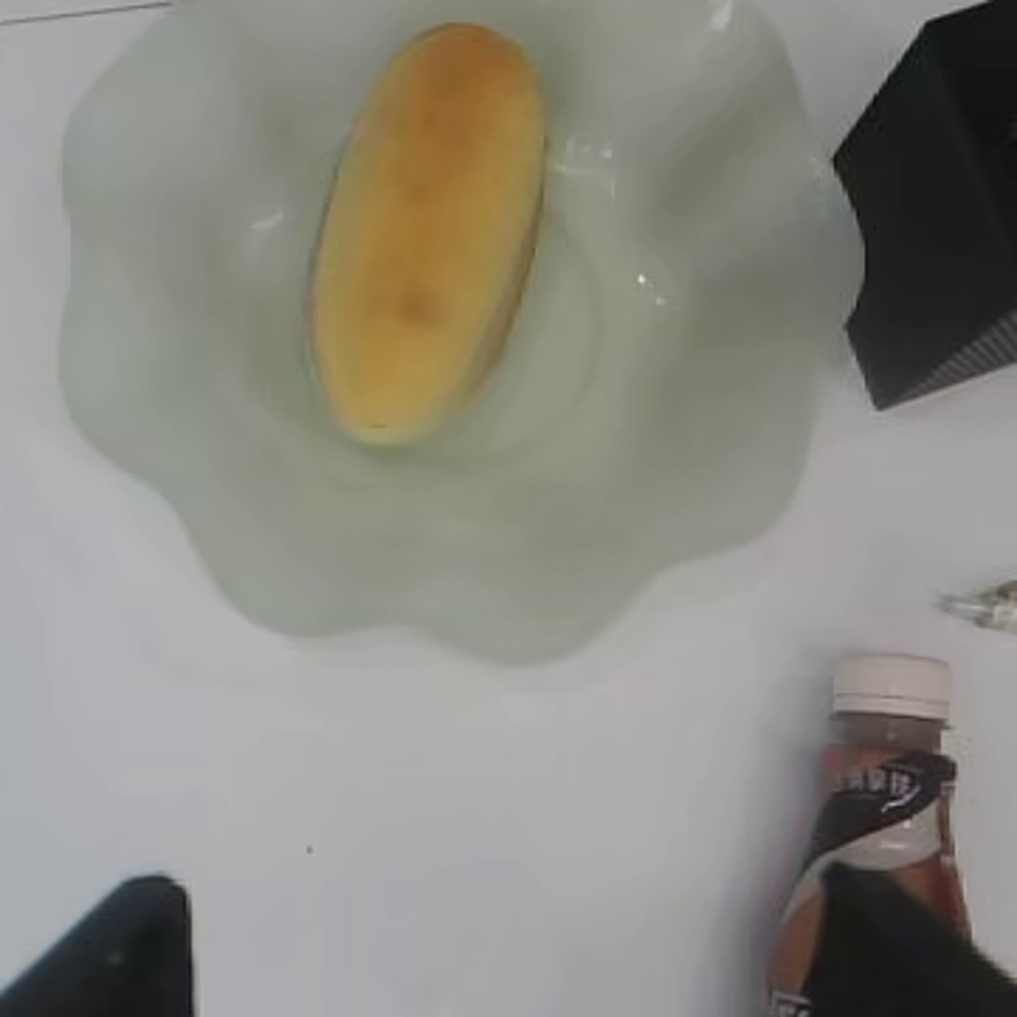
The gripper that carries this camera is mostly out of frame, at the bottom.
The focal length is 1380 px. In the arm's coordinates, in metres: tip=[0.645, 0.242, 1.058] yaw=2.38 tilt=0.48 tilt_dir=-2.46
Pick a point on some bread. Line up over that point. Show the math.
Bread: at (429, 232)
Spot straight below the gripper: (420, 824)
Gap right in the picture ≈ -0.002 m
Gap up in the picture ≈ 0.156 m
Picture right, in the arm's axes = (cos(yaw), sin(yaw)) = (cos(2.38), sin(2.38)) = (-0.724, 0.690)
Picture up, in the arm's axes = (-sin(yaw), cos(yaw)) = (-0.690, -0.724)
Move = gap right · picture right + gap up · picture up = -0.002 · (-0.724, 0.690) + 0.156 · (-0.690, -0.724) = (-0.106, -0.114) m
New position = tip + move = (0.645, 0.242) + (-0.106, -0.114) = (0.539, 0.128) m
Distance to move = √((-0.106)² + (-0.114)²) = 0.156 m
Lined up to begin with (within 0.02 m)? 0.156 ≥ 0.02, so no
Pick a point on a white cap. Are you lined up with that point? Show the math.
White cap: at (874, 683)
Spot straight below the gripper: (420, 824)
Gap right in the picture ≈ 0.123 m
Gap up in the picture ≈ 0.042 m
Picture right, in the arm's axes = (cos(yaw), sin(yaw)) = (cos(2.38), sin(2.38)) = (-0.724, 0.690)
Picture up, in the arm's axes = (-sin(yaw), cos(yaw)) = (-0.690, -0.724)
Move = gap right · picture right + gap up · picture up = 0.123 · (-0.724, 0.690) + 0.042 · (-0.690, -0.724) = (-0.118, 0.054) m
New position = tip + move = (0.645, 0.242) + (-0.118, 0.054) = (0.527, 0.296) m
Distance to move = √((-0.118)² + 0.054²) = 0.130 m
Lined up (within 0.02 m)? 0.130 ≥ 0.02, so no
